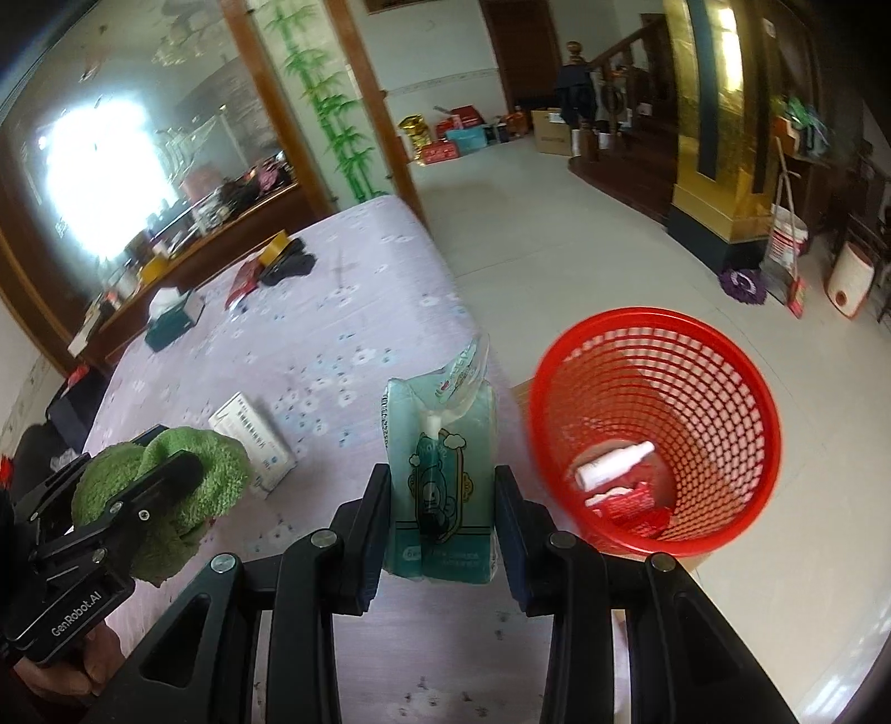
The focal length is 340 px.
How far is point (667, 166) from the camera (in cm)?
162.1
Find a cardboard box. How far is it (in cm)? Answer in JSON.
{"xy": [552, 131], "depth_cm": 251.7}
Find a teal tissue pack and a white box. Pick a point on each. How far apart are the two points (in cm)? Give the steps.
Teal tissue pack: at (437, 418), depth: about 11.1 cm
White box: at (236, 421), depth: about 30.4 cm
Difference in the image plane: about 20.8 cm
Depth difference = 30.4 - 11.1 = 19.3 cm
Straight-line distance = sqrt(difference in the image plane^2 + depth difference^2) = sqrt(20.8^2 + 19.3^2) = 28.4 cm
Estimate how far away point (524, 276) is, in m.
1.591
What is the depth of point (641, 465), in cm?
33.9
